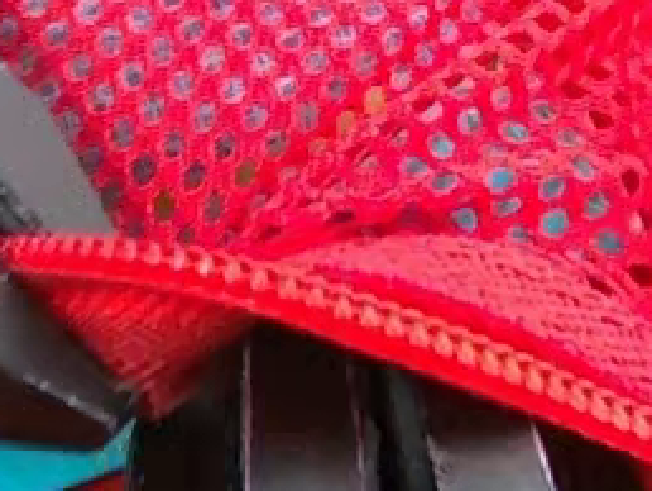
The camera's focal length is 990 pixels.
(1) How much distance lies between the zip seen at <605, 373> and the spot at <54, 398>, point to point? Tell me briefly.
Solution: Just about 37 millimetres.
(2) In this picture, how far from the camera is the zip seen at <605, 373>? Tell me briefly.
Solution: Somewhere near 69 millimetres.
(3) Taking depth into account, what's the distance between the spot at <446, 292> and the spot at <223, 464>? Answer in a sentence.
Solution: I'd say 19 millimetres.
